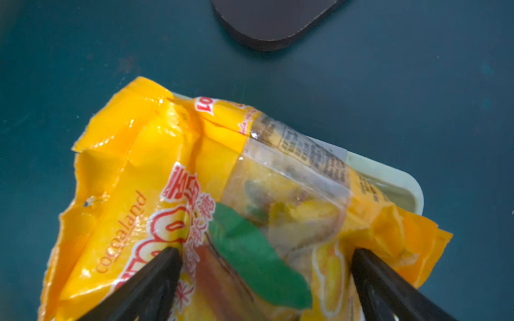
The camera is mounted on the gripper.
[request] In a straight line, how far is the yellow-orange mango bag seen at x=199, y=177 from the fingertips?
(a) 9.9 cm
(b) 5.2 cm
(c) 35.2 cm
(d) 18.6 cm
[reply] (b)
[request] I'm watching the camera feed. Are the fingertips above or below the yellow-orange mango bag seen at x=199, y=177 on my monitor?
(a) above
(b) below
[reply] (b)
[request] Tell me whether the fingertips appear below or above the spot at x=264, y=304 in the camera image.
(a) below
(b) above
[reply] (b)
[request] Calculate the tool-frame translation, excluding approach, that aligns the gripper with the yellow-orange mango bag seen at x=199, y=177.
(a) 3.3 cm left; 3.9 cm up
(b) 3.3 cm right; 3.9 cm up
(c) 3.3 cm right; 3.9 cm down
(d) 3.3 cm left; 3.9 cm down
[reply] (a)
